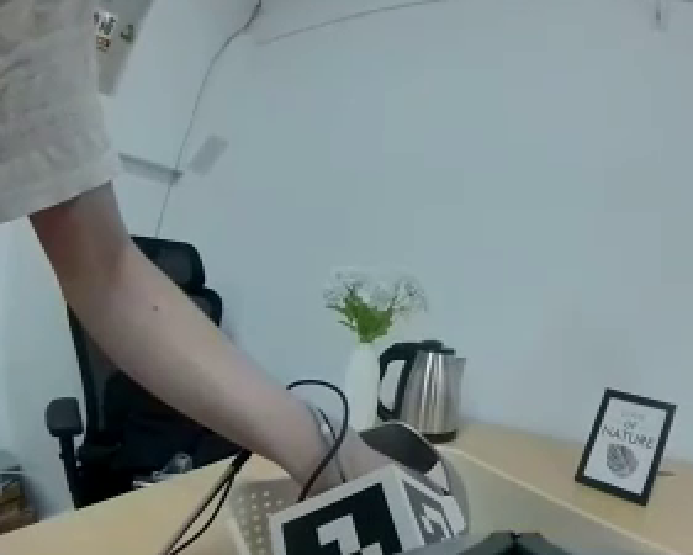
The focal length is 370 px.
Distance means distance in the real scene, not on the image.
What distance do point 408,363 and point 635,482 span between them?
21.89 inches

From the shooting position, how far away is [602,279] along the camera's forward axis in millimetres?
806

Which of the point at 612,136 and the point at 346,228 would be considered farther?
the point at 346,228

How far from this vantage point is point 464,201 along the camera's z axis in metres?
1.079

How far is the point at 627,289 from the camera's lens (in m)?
0.762

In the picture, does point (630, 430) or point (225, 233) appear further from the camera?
point (225, 233)

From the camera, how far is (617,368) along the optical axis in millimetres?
748

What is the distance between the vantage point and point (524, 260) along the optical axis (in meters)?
0.946

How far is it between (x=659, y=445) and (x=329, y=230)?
1.192 meters

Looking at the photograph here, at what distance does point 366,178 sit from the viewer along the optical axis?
4.294ft

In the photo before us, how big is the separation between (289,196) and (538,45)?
100.4cm

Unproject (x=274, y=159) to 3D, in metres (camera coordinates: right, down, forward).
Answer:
(-0.297, -0.470, 1.607)

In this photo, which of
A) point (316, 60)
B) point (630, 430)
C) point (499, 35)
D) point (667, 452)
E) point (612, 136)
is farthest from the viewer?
point (316, 60)

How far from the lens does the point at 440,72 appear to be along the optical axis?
1.198 meters

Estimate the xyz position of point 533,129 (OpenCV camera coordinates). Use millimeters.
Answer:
(498, -452, 978)

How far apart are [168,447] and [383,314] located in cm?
92.5

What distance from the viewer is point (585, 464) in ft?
1.805

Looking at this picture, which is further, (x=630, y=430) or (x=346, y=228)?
(x=346, y=228)

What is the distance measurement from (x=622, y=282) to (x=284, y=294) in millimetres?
1151

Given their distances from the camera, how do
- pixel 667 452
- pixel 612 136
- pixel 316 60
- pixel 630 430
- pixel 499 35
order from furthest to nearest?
pixel 316 60 → pixel 499 35 → pixel 612 136 → pixel 667 452 → pixel 630 430

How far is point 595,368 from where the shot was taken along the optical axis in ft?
2.575

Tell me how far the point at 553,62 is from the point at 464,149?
382 millimetres

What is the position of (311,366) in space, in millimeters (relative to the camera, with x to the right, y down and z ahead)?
(-131, 309, 1366)
